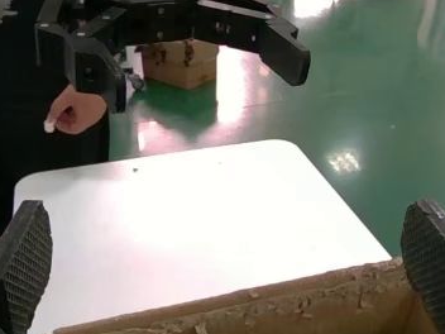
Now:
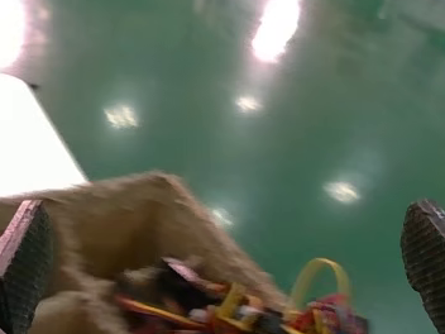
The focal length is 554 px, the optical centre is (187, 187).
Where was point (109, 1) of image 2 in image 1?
[332, 50]
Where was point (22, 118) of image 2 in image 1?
[294, 177]
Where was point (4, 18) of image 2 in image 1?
[236, 79]
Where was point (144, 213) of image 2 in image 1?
out of view
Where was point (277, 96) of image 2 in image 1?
out of view
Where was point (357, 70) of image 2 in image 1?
out of view
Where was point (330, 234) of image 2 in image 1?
out of view
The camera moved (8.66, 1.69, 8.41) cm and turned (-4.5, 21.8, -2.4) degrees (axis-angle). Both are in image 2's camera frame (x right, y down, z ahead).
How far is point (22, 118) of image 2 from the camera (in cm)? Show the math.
Same point in image 1: (294, 177)
Lens distortion: small
With the camera's turn undone = (294, 177) rotated by (4.5, -21.8, 2.4) degrees = (82, 133)
Disparity in x = 82 − 22 = 60 px
Pixels from centre = 82 − 187 = -105 px
Depth = (focal length × move right − pixels from centre × move ahead) ÷ disparity = (554 × 8.66 − (-105) × 8.41) ÷ 60 = (4797.64 − (-883.05)) ÷ 60 = 5680.69 ÷ 60 = 94.7 cm
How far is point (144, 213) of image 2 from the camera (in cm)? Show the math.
Same point in image 1: out of view, so can't triangulate
Depth ≈ 44.7 cm
